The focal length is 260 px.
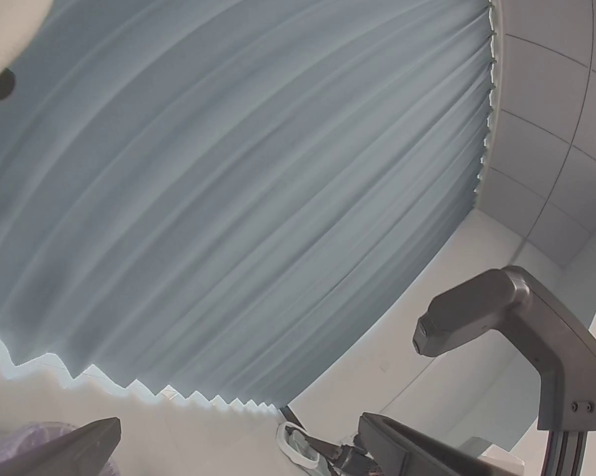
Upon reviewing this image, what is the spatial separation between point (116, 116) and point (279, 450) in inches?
77.94

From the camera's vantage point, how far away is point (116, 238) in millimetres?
487

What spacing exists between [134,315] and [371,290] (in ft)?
4.68

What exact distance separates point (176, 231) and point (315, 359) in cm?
149.6

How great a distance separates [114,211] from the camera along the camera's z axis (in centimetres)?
48.8

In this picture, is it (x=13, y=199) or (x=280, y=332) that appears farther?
(x=280, y=332)

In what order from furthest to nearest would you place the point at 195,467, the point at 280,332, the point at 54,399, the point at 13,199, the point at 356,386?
the point at 356,386 → the point at 280,332 → the point at 195,467 → the point at 54,399 → the point at 13,199

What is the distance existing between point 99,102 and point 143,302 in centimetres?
52.3

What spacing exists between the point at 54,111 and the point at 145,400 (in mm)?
1061

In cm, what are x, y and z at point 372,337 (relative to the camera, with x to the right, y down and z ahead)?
(67.8, 84.0, 215.1)

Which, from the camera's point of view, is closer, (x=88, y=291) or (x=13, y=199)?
(x=13, y=199)

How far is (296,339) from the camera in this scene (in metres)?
1.38

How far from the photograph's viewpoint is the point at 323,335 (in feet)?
5.17

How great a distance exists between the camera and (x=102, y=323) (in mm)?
591

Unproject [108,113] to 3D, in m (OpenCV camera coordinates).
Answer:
(-0.338, -0.259, 0.390)

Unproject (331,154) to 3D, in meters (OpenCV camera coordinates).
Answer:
(0.118, -0.282, 0.889)

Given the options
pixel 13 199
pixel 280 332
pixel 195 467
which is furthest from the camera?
pixel 280 332

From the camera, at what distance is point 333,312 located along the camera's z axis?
4.867ft

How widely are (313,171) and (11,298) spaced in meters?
0.99

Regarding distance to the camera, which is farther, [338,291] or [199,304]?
[338,291]

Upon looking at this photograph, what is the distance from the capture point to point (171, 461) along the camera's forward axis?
2.044 feet

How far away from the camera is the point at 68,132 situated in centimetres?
34.4

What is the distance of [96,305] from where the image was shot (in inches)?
23.36
